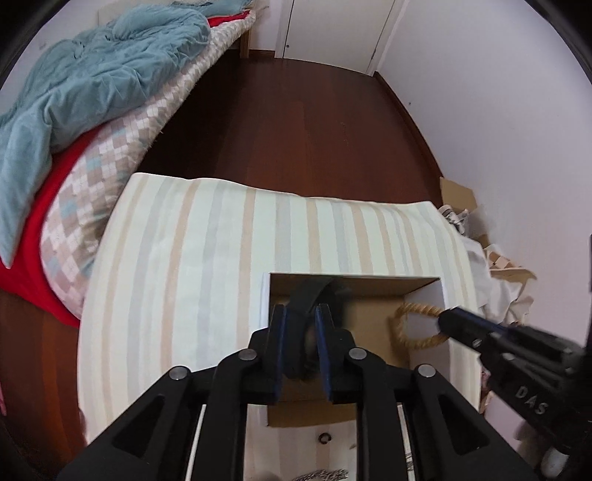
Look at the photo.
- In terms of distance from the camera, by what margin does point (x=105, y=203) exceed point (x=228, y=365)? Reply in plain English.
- By about 7.6 in.
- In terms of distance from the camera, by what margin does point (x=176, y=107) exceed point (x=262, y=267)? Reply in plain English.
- By about 7.4 in.
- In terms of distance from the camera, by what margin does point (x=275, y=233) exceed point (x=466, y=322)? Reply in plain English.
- By about 6.0 in.
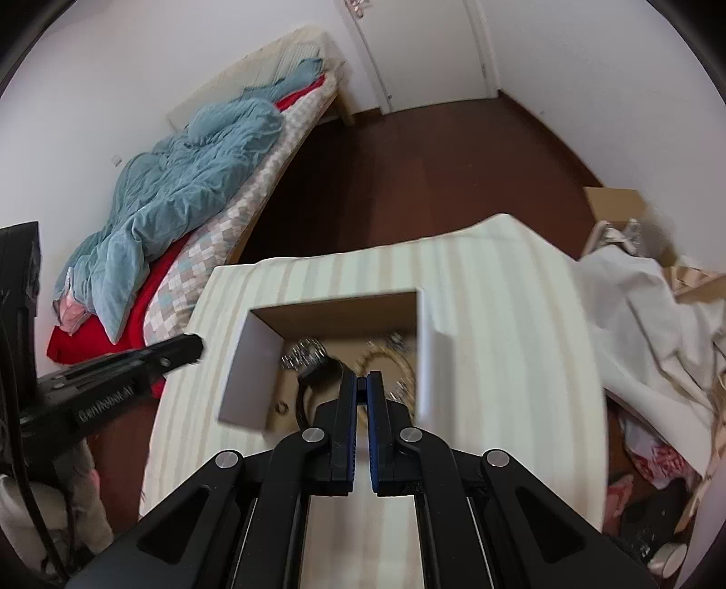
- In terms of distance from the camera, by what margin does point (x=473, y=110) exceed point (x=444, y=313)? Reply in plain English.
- By about 47.1 in.
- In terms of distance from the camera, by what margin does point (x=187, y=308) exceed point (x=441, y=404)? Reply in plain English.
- By about 9.7 in.
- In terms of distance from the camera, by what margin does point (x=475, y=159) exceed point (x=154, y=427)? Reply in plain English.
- By about 31.8 in.
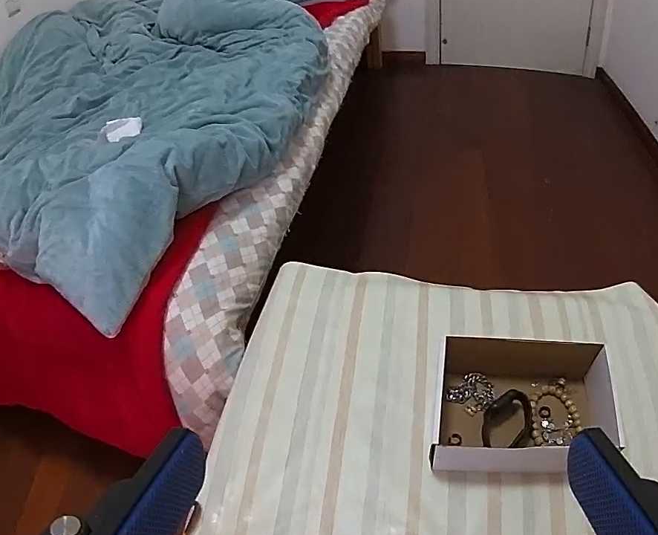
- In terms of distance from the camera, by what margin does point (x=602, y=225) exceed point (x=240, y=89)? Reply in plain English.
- By about 14.6 in.
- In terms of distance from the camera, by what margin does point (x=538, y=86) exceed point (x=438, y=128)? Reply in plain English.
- By about 10.4 in.
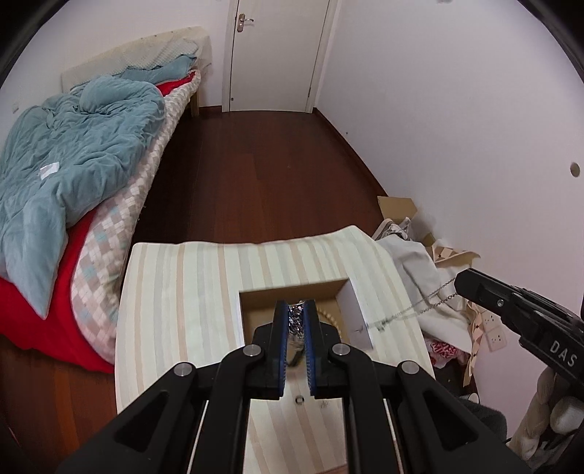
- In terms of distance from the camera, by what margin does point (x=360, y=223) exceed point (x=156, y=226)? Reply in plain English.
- By about 9.9 in.
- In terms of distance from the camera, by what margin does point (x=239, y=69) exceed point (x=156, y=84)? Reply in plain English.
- By about 19.1 in.
